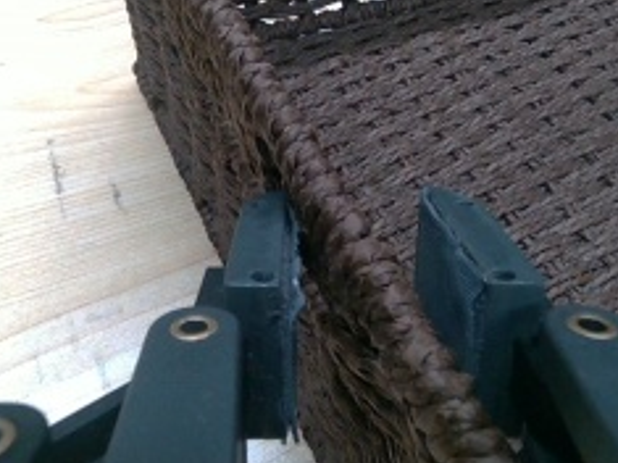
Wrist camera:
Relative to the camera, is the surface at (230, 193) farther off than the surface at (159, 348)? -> yes
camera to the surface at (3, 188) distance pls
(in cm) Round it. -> 22
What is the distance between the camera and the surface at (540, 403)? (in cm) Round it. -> 7
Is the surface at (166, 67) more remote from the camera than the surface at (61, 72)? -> no
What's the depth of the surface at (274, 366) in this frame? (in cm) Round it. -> 8
